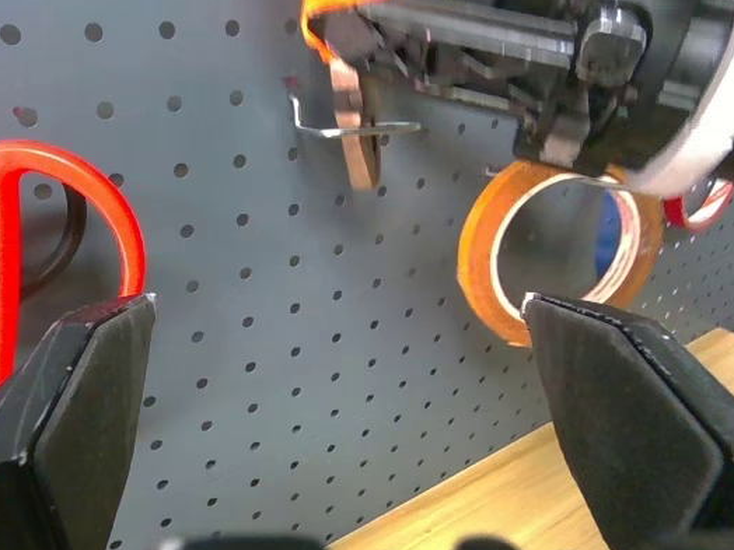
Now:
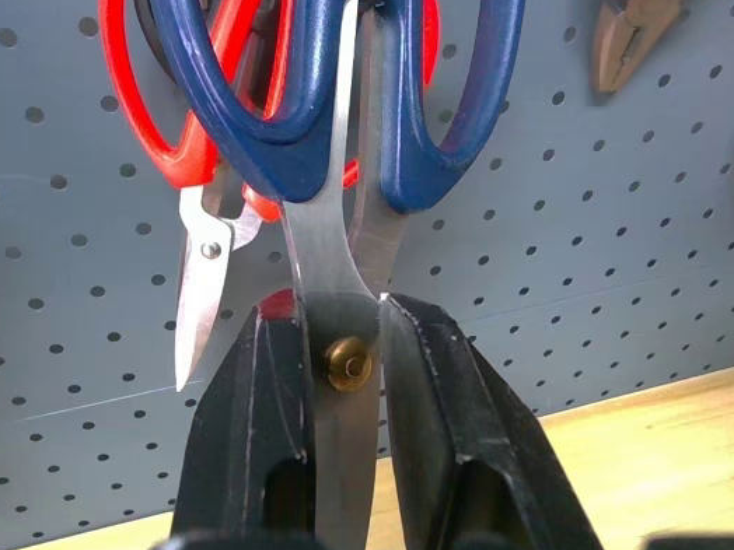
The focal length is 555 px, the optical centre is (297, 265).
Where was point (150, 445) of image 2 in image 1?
out of view
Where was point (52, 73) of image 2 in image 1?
out of view
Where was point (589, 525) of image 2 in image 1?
on the gripper
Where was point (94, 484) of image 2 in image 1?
out of view
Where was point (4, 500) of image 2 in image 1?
out of view
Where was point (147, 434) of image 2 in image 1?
out of view
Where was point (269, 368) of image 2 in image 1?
on the gripper
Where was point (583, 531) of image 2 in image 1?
on the gripper
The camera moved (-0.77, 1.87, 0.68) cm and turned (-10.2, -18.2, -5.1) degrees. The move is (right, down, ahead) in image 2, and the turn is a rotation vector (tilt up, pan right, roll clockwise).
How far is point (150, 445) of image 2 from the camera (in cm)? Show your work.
In image 1: out of view, so can't triangulate
Estimated depth: about 31.2 cm
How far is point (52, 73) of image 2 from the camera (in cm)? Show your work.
In image 1: out of view, so can't triangulate
Estimated depth: about 19.6 cm
